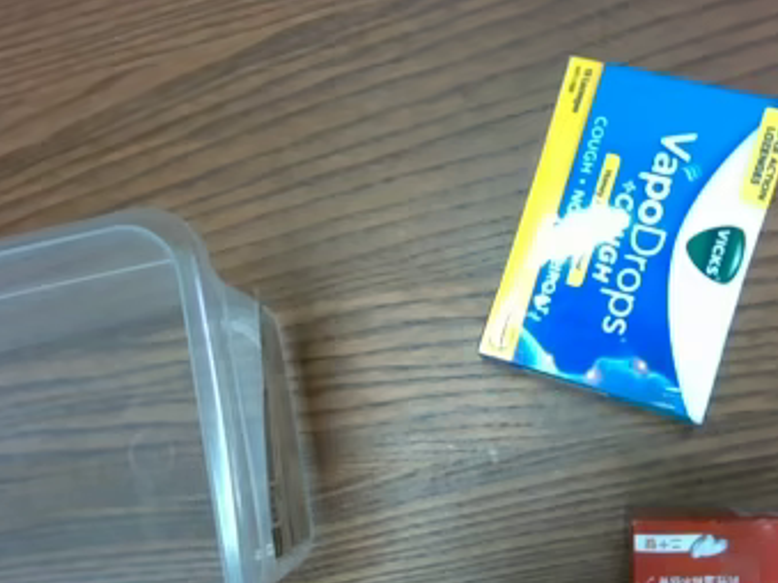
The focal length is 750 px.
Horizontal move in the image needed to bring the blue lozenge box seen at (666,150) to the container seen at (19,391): left.
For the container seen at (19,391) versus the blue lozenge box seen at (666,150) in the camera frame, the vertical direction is down.
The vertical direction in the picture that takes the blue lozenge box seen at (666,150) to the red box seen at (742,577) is down.
